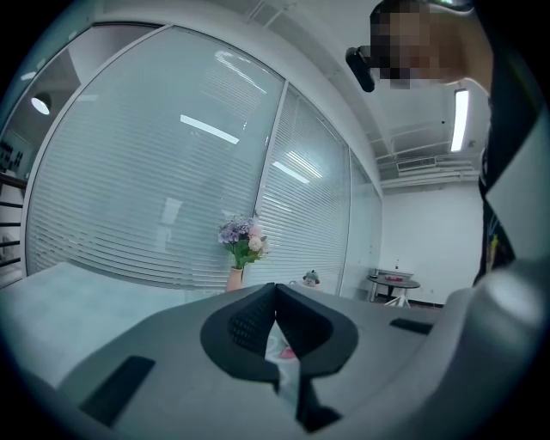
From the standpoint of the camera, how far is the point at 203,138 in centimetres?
47.0

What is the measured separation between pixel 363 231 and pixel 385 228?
1.733 metres

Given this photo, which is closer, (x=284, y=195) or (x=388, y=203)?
(x=284, y=195)

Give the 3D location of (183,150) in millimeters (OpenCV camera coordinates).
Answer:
(-368, -280, 425)

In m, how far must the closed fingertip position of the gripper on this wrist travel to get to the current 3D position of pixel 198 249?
0.478

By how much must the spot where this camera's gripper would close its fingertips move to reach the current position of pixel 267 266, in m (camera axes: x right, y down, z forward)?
(-0.043, 0.196, 0.549)

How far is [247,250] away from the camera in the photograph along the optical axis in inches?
16.58

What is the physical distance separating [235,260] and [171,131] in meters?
0.584

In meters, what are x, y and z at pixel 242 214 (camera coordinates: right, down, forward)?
(-0.146, -0.024, 0.586)

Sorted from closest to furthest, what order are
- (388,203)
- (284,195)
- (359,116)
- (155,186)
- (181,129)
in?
1. (155,186)
2. (181,129)
3. (284,195)
4. (359,116)
5. (388,203)

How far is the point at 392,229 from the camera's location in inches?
95.57

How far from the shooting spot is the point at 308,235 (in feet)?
2.832

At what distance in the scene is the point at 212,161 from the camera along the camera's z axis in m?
0.501

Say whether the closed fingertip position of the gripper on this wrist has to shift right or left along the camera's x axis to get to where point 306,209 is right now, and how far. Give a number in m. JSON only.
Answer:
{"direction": "right", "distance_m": 0.209}

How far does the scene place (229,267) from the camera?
0.540 metres

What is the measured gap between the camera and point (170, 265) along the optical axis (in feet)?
1.301

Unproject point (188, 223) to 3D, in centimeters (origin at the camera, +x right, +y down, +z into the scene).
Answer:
(-33.1, 1.6, 44.7)

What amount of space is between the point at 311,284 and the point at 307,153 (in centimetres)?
92.1

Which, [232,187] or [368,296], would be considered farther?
[368,296]

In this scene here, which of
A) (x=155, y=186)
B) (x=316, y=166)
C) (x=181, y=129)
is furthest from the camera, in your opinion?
(x=316, y=166)

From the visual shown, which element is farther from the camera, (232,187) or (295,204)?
(295,204)

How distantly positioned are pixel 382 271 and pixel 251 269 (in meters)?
3.067

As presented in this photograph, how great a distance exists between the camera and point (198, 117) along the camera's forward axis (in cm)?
44.7

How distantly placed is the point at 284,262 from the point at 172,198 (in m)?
0.632

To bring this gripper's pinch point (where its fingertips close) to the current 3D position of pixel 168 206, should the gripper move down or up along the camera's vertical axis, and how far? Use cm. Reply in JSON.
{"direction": "up", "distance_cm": 10.2}

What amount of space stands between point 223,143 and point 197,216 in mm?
351

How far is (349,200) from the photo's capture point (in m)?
1.326
